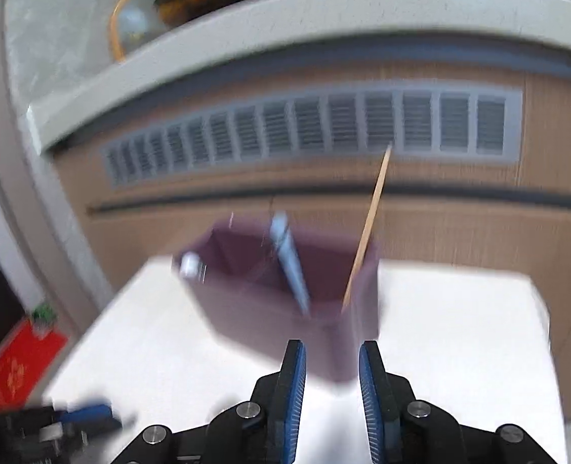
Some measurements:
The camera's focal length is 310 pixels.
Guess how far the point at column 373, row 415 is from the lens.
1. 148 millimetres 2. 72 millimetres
2
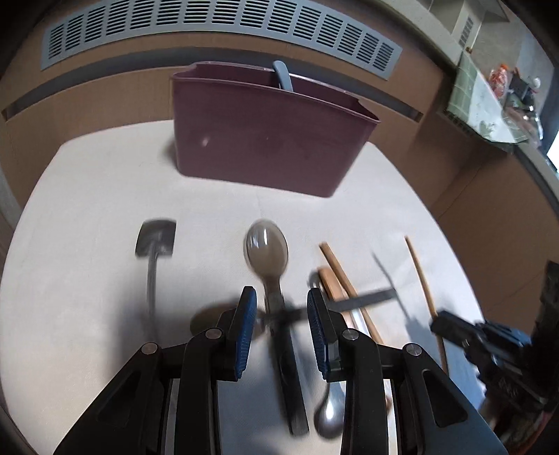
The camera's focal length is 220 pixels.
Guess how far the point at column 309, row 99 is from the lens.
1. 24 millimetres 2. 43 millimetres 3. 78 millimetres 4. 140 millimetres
4
